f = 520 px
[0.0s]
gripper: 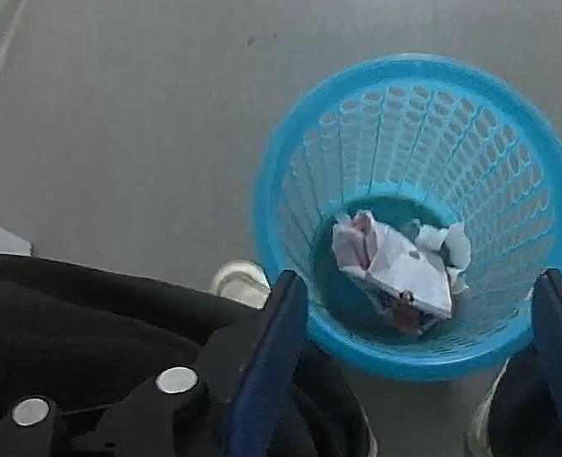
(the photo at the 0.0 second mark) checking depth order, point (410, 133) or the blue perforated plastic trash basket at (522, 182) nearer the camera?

blue perforated plastic trash basket at (522, 182)

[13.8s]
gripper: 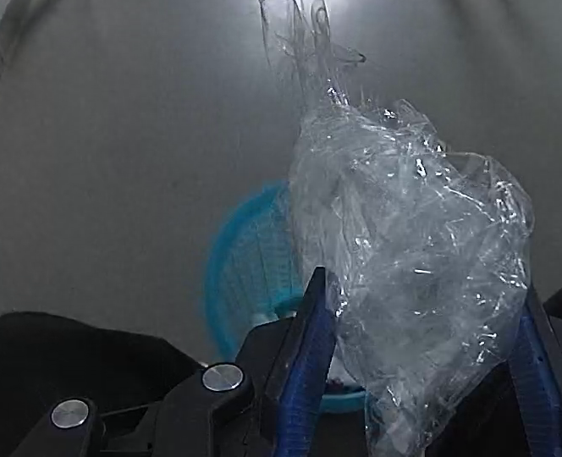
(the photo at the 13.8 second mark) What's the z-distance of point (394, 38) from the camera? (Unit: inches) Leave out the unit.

44.6

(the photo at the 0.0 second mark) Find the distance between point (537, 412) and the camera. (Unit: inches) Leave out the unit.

16.8

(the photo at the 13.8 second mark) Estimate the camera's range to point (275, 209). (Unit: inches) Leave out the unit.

24.6

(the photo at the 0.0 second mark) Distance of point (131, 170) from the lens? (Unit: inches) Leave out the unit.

27.4

